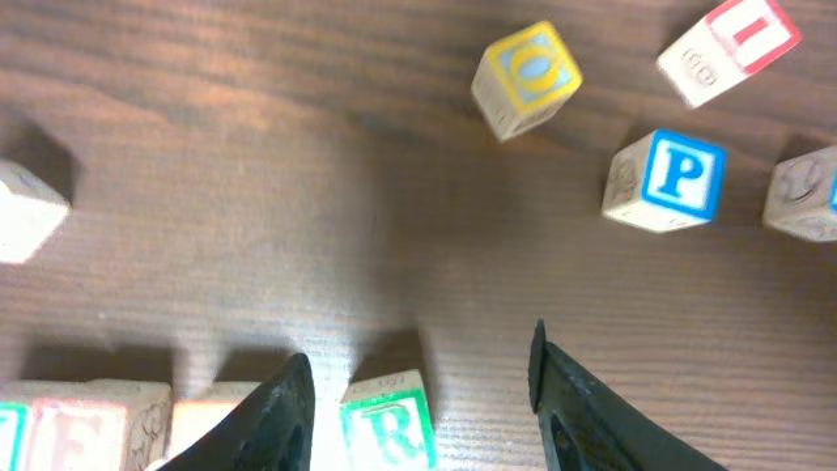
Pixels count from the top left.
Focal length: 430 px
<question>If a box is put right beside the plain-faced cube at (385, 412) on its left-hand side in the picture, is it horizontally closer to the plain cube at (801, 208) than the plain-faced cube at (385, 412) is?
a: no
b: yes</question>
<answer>a</answer>
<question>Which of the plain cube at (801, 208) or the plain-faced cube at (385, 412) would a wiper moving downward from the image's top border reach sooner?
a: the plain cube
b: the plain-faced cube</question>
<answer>a</answer>
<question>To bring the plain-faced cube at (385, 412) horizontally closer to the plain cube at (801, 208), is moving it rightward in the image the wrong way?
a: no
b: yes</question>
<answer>a</answer>
